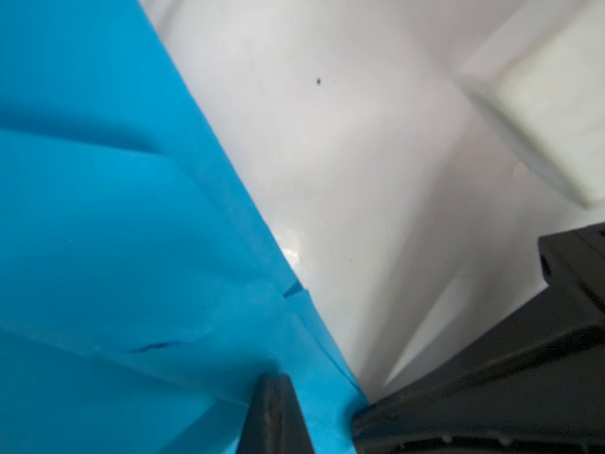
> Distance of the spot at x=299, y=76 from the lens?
Somewhere near 8.0 cm.
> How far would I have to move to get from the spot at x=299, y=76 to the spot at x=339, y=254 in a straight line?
The distance is about 4.9 cm.
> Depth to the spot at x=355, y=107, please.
Depth: 8.9 cm.
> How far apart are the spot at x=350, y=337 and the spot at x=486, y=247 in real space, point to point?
~6.4 cm
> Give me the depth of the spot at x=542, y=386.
It's 8.6 cm away.
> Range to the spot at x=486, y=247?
About 13.2 cm from the camera.
